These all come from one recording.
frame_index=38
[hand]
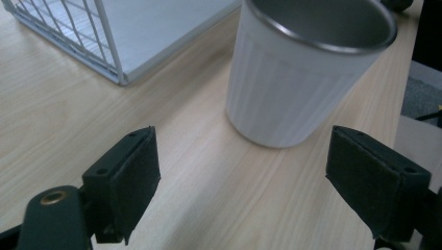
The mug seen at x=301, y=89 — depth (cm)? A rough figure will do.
From where the picture was taken, the mug seen at x=301, y=89 is about 12 cm away.

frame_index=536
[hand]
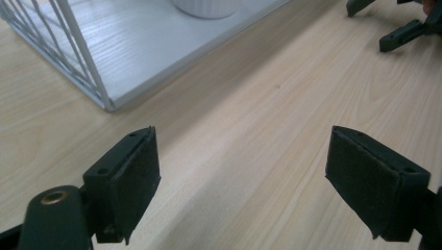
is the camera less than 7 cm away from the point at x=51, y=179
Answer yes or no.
No.

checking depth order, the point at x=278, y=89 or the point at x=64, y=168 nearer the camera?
Looking at the point at x=278, y=89 and the point at x=64, y=168, the camera sits closer to the point at x=64, y=168.

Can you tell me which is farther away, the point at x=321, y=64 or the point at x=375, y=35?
Comparing how far the point at x=321, y=64 and the point at x=375, y=35 are from the camera, the farther is the point at x=375, y=35.

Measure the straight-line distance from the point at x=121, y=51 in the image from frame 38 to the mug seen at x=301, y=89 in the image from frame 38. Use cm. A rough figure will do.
The distance separating the point at x=121, y=51 in the image from frame 38 and the mug seen at x=301, y=89 in the image from frame 38 is roughly 17 cm.

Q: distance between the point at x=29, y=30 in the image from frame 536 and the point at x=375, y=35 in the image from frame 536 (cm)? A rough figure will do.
The actual distance between the point at x=29, y=30 in the image from frame 536 and the point at x=375, y=35 in the image from frame 536 is close to 39 cm.

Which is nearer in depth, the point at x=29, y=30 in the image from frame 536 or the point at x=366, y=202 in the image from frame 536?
Weighing the point at x=29, y=30 in the image from frame 536 against the point at x=366, y=202 in the image from frame 536 for camera distance, the nearer is the point at x=366, y=202 in the image from frame 536.

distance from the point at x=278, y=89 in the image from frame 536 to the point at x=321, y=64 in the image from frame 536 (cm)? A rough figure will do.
The real-world distance between the point at x=278, y=89 in the image from frame 536 and the point at x=321, y=64 in the image from frame 536 is approximately 7 cm.

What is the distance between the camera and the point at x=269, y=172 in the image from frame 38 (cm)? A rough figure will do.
The camera is separated from the point at x=269, y=172 in the image from frame 38 by 18 cm.

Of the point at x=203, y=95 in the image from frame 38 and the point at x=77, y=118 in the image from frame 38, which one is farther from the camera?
Seen from the camera, of the point at x=77, y=118 in the image from frame 38 and the point at x=203, y=95 in the image from frame 38 the further one is the point at x=203, y=95 in the image from frame 38.

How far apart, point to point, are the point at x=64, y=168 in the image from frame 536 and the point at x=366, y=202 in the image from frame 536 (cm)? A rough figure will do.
The distance of the point at x=64, y=168 in the image from frame 536 from the point at x=366, y=202 in the image from frame 536 is about 17 cm.

